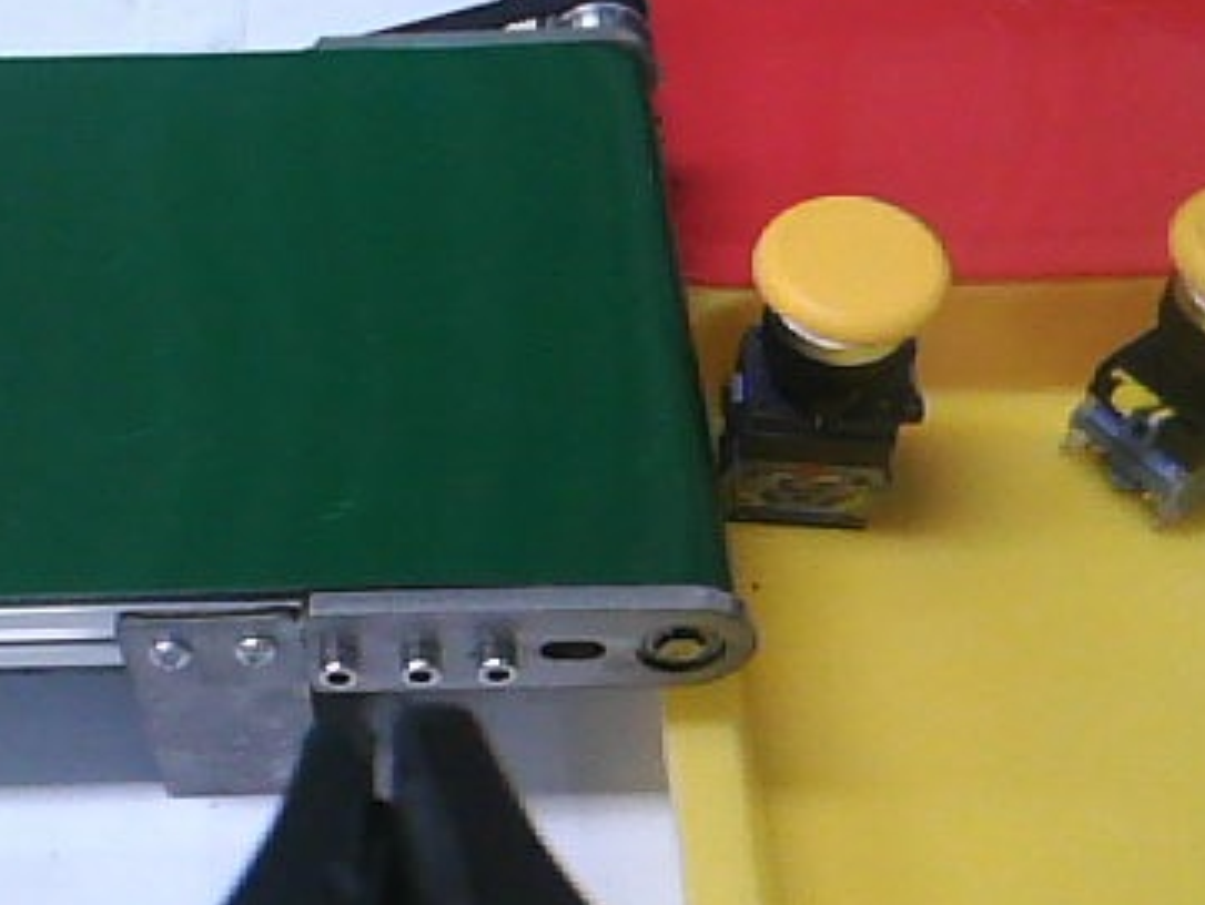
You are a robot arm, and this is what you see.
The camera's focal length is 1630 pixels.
Compared with 20 millimeters, is the yellow mushroom-cap push button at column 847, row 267 wider? Answer yes or no.
Answer: yes
In terms of the image's left and right, which way does the yellow mushroom-cap push button go to reach the yellow tray at column 1070, row 793?
Answer: right
Up or down in the image: which way must the yellow tray at column 1070, row 793 move to reach the yellow mushroom-cap push button?
Answer: up
